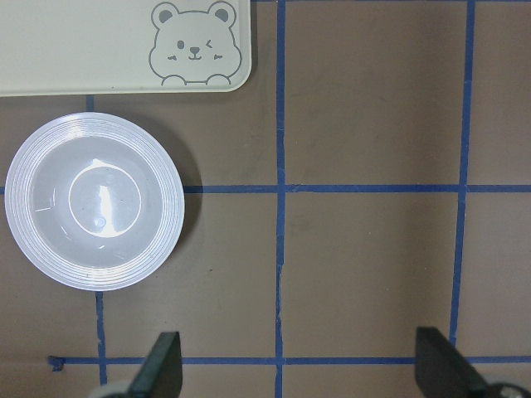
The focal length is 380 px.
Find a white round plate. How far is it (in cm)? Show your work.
Position in the image: (94, 195)
Endpoints: (5, 201), (183, 201)
Span in pixels = 183 − 5 = 178 px
Real span ≈ 21.8 cm
Depth = focal length × real span ÷ span in pixels = 380 × 21.8 ÷ 178 = 46.5 cm
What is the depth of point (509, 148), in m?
0.49
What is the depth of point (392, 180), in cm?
49.9
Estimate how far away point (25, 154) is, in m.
0.46
